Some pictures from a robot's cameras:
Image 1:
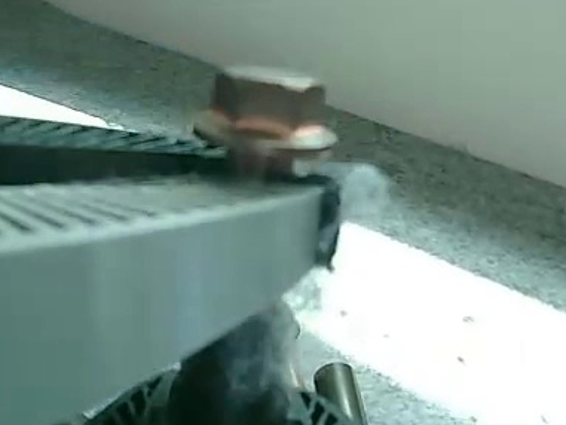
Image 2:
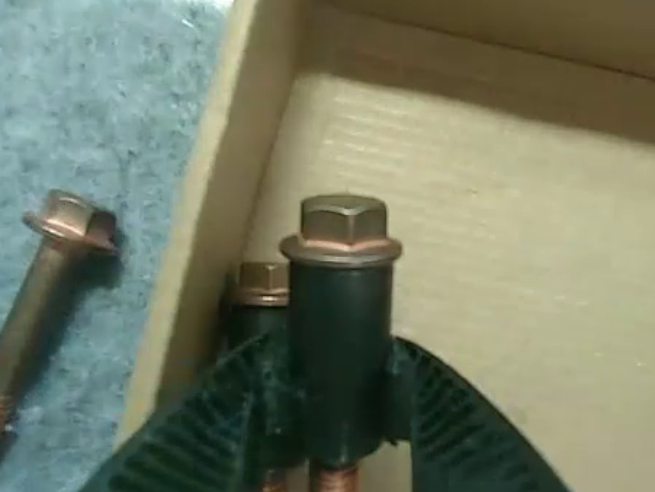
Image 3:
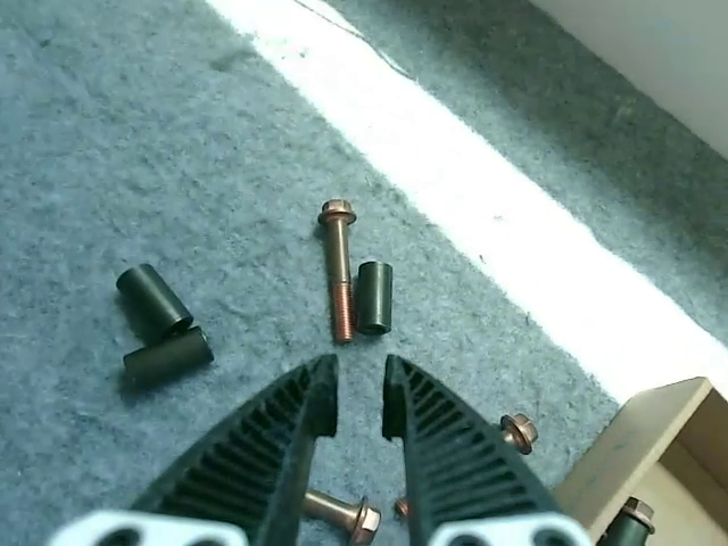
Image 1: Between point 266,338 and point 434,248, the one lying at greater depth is point 434,248.
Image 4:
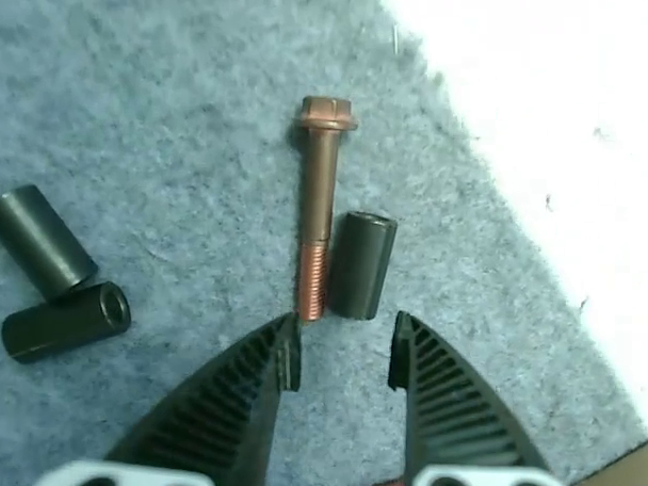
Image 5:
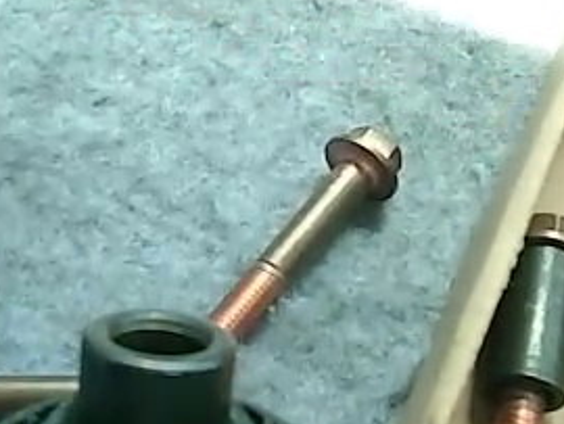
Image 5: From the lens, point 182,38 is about 10 in away.
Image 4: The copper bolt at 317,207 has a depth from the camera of 6 in.
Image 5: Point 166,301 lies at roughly 9 in from the camera.
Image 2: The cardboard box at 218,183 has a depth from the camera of 5 in.
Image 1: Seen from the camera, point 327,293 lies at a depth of 13 in.
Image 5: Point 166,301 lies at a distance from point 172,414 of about 4 in.
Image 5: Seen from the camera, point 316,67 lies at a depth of 10 in.
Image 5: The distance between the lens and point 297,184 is 10 in.
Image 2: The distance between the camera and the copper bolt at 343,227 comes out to 4 in.
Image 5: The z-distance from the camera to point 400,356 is 9 in.
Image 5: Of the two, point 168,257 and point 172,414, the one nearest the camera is point 172,414.
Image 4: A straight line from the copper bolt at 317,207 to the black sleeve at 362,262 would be 1 in long.
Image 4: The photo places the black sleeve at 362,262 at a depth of 6 in.
